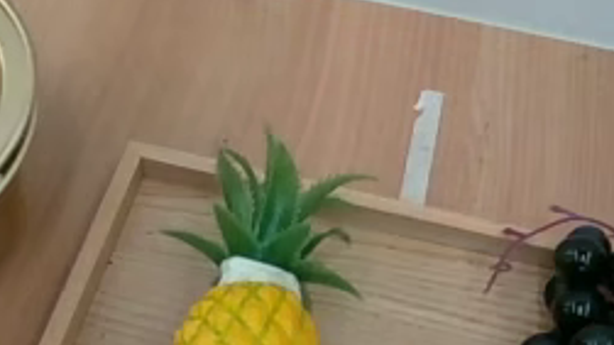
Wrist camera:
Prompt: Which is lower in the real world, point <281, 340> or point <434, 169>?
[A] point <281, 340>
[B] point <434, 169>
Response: [B]

